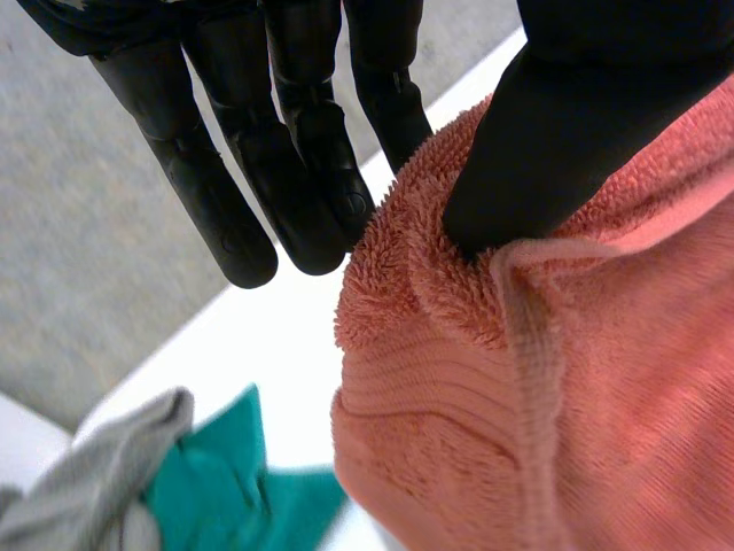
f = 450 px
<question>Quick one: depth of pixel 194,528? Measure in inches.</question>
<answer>11 inches</answer>
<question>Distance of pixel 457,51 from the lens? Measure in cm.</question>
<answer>74 centimetres</answer>
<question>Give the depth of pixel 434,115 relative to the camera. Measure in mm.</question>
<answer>701 millimetres</answer>
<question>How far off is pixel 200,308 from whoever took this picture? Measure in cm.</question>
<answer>67 centimetres</answer>
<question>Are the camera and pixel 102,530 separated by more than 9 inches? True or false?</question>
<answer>True</answer>
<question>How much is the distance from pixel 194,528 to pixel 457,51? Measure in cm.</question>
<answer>74 centimetres</answer>
